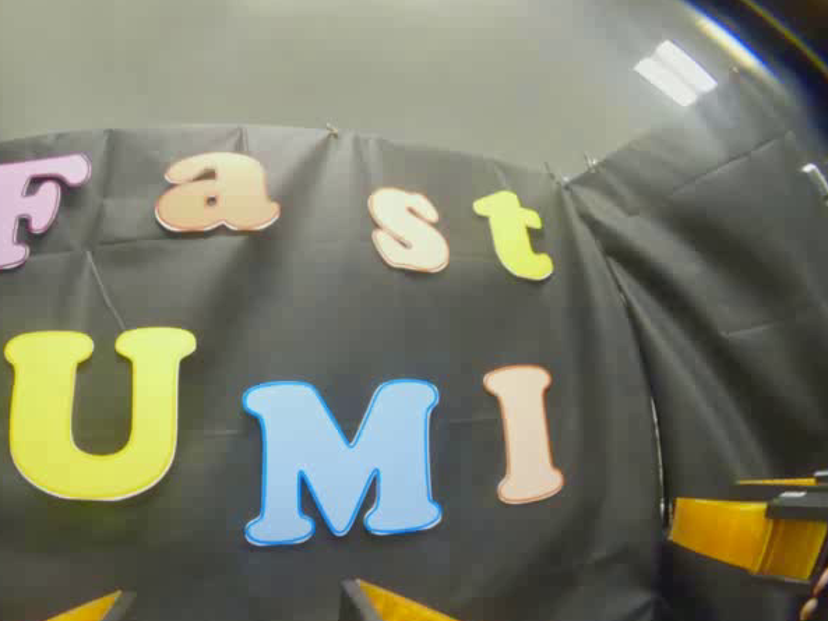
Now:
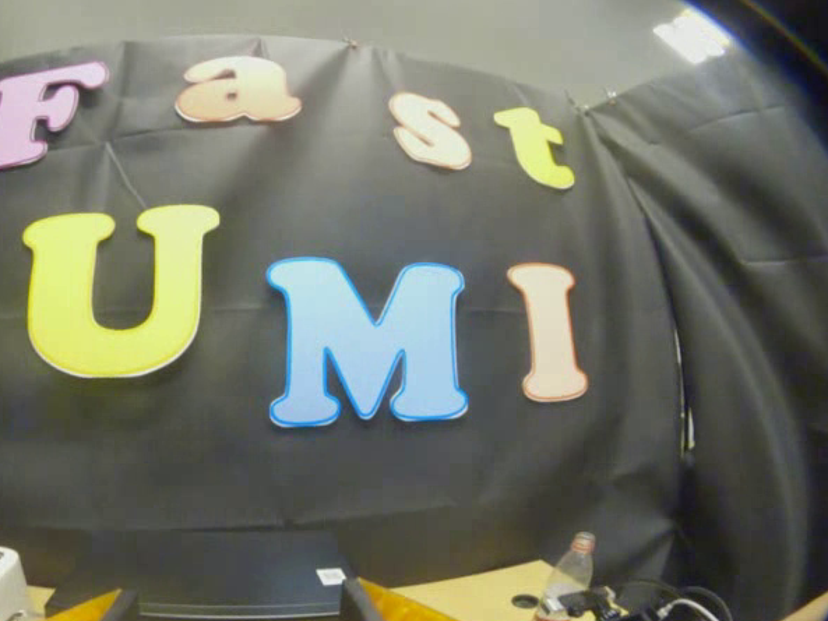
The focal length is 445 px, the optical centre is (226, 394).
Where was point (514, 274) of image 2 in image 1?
[490, 380]
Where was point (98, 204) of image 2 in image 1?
[78, 319]
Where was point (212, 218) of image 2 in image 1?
[189, 342]
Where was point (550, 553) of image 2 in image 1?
out of view
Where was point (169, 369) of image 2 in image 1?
[148, 493]
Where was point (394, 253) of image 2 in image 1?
[370, 369]
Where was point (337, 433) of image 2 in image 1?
[311, 549]
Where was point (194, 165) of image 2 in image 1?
[173, 279]
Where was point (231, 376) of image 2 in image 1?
[208, 497]
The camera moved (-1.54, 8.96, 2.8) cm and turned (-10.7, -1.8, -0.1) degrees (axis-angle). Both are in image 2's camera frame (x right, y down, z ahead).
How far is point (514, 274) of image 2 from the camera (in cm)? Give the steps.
Same point in image 1: (490, 380)
Lens distortion: too large to triangulate
Estimated depth ~ 70.2 cm
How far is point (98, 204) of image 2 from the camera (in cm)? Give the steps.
Same point in image 1: (78, 319)
Lens distortion: too large to triangulate
Estimated depth ~ 70.9 cm
